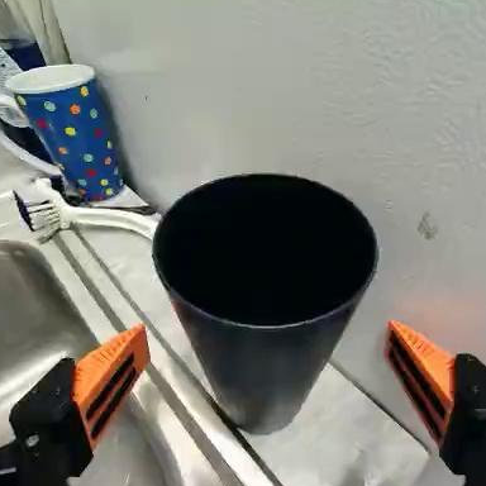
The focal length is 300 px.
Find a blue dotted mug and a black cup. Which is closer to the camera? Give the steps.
Blue dotted mug: pixel (56, 98), depth ≈ 30.4 cm
Black cup: pixel (265, 256), depth ≈ 17.8 cm
Compare the depths: 17.8 < 30.4
Closer: black cup
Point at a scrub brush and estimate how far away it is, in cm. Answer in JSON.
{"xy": [44, 211], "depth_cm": 33.4}
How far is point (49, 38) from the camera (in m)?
0.375
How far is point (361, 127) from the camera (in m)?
0.139
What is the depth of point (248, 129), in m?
0.198
